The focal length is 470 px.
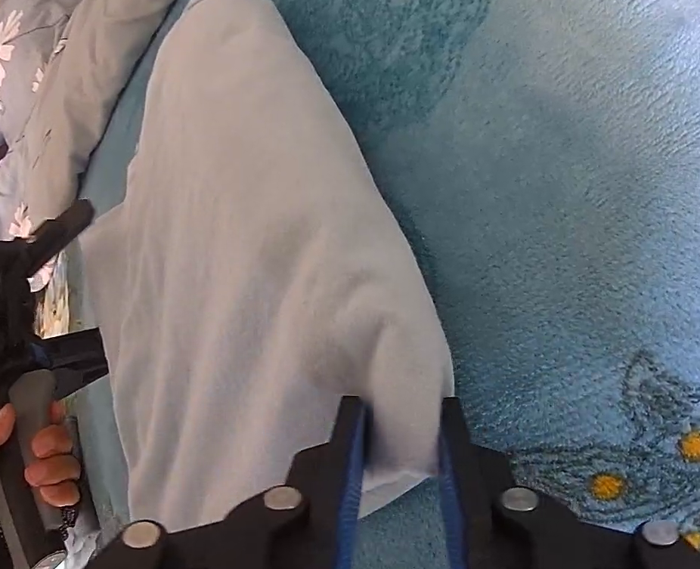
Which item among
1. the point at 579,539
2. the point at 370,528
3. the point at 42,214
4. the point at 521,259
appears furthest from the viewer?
the point at 42,214

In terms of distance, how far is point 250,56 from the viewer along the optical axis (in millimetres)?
182

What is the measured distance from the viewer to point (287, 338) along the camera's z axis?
14.5 centimetres

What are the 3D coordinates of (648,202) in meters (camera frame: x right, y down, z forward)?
(0.078, -0.022, 0.103)

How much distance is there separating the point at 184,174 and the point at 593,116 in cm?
16.7

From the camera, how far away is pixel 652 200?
0.102 metres

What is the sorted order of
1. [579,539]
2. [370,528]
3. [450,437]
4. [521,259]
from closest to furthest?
[579,539]
[450,437]
[521,259]
[370,528]

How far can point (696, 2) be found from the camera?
8.9 cm

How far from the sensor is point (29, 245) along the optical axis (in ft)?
0.836

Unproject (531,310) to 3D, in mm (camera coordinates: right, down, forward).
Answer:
(51, 8, 125)

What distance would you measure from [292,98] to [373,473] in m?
0.133

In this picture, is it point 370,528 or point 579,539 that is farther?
point 370,528

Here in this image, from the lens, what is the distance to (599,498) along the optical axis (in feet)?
0.341

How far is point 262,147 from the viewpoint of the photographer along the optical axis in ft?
0.536

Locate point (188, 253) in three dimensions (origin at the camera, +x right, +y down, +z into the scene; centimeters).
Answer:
(-7.0, -1.3, 19.2)

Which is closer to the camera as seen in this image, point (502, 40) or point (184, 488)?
point (502, 40)

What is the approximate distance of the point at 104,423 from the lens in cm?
40.0

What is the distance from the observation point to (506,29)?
135mm

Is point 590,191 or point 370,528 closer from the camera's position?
point 590,191

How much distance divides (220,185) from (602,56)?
14.4 centimetres

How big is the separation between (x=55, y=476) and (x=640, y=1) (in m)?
0.330

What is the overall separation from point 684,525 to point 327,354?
0.113 m

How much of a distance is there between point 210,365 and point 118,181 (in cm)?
33.5
